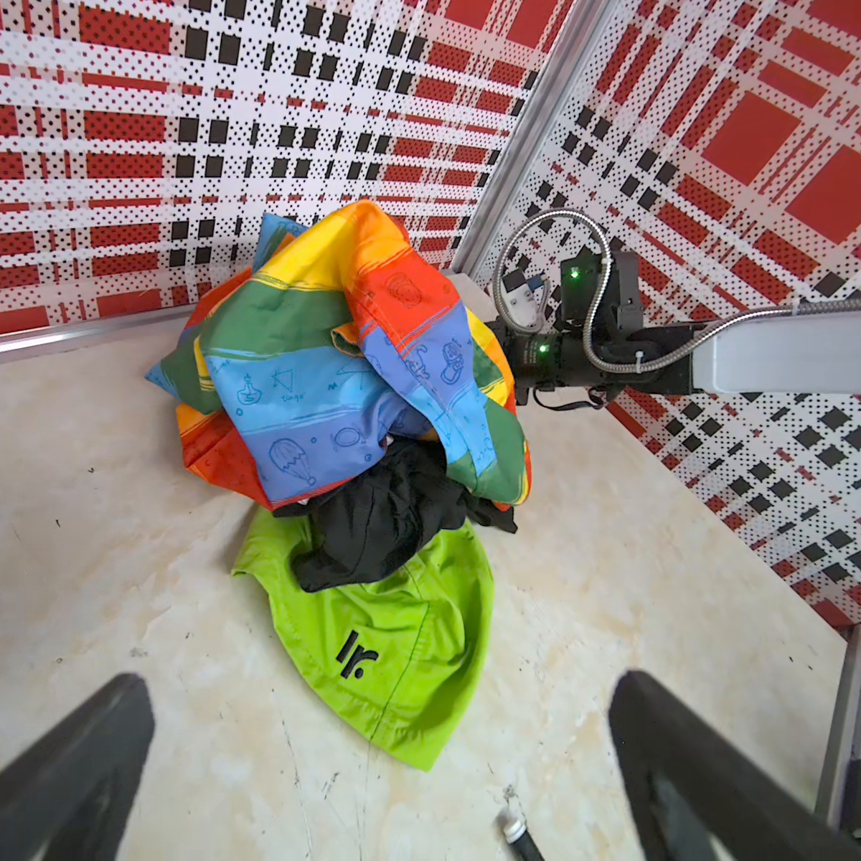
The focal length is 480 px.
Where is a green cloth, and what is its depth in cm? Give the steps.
Position in the image: (415, 620)
Opposite edges: (279, 636), (487, 648)
Apparent span = √((487 - 279)² + (648 - 636)²) = 208 px
Actual span ≈ 16.4 cm
Depth = focal length × actual span / apparent span = 480 × 16.4 / 208 = 37.8 cm
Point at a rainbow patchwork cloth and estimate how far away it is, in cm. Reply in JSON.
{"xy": [334, 351], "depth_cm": 32.2}
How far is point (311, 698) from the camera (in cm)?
34.7
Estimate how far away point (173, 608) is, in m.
0.35
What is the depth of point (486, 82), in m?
0.63
